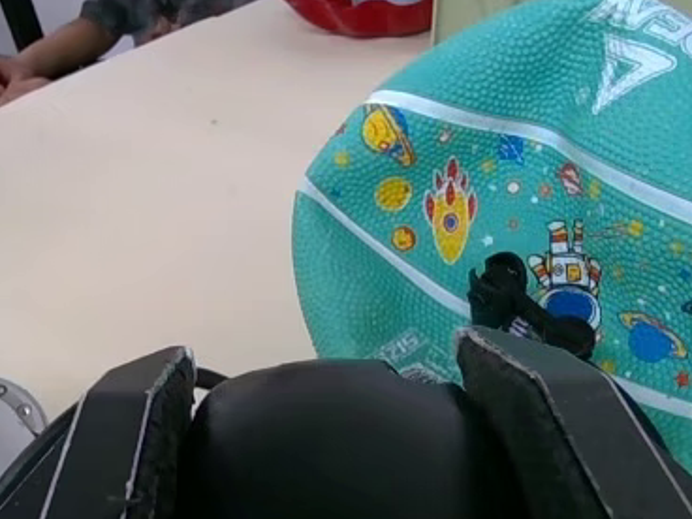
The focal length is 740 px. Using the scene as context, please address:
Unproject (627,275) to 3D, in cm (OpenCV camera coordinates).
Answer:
(7.8, 0.5, 21.9)

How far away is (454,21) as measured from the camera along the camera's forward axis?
53.7cm

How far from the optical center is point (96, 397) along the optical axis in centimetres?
7.1

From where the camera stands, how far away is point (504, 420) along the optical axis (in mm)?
80

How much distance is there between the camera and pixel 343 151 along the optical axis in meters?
0.267

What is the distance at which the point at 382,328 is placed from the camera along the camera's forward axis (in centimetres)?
24.7

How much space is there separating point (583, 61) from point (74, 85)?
62.0 centimetres

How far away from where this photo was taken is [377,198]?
260 mm

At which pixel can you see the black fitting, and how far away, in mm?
(508,290), 227 mm

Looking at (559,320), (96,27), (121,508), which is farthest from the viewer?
(96,27)

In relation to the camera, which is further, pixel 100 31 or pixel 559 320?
pixel 100 31

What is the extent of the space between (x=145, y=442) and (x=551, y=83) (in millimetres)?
212

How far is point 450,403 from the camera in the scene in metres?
0.085

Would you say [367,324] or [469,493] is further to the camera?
[367,324]

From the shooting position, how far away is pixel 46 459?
62 millimetres

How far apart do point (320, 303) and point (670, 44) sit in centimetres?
13.0

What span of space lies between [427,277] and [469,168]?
3.9cm

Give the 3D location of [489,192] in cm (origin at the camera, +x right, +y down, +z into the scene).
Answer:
(4.7, -2.2, 25.4)
